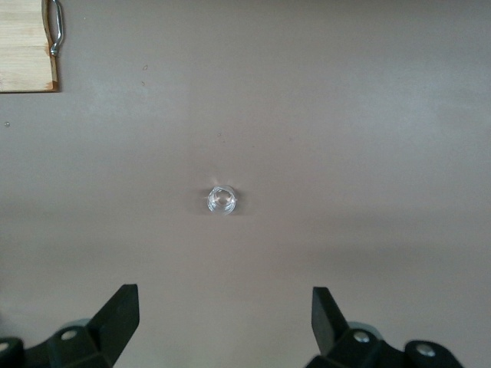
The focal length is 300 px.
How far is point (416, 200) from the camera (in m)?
0.57
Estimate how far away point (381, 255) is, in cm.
58.7
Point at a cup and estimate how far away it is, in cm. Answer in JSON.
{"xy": [221, 199], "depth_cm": 57.1}
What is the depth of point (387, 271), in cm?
59.2
